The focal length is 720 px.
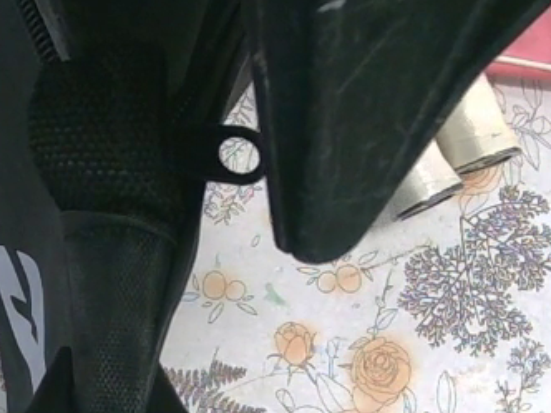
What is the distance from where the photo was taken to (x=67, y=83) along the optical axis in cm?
10.2

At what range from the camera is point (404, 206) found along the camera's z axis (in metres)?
0.314

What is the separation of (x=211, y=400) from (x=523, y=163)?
182mm

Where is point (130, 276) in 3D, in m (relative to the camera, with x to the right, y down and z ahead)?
(-0.021, 0.010, 0.103)

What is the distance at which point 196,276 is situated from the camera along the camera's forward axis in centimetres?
32.8

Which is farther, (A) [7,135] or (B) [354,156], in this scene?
(A) [7,135]

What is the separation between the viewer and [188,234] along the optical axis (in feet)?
0.365

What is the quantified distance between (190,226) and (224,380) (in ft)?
0.720

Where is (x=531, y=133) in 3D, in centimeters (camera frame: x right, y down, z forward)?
(11.6, -3.3, 36.8)

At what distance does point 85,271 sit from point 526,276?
284 mm

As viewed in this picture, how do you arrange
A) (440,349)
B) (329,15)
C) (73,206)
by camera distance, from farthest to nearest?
(440,349) > (73,206) > (329,15)

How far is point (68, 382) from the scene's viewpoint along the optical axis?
4.45 inches

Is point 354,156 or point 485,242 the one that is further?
point 485,242

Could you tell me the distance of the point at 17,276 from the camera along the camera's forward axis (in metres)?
0.214

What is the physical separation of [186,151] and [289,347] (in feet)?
0.754

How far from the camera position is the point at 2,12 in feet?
0.466

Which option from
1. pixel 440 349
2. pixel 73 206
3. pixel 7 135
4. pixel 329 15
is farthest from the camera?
pixel 440 349

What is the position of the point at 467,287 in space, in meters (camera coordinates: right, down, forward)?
(0.084, 0.038, 0.345)

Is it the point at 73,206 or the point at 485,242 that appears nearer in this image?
the point at 73,206

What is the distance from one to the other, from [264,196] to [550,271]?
0.132 metres

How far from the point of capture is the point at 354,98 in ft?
0.260

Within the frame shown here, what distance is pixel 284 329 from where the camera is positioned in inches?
12.89

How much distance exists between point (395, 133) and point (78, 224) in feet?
0.153
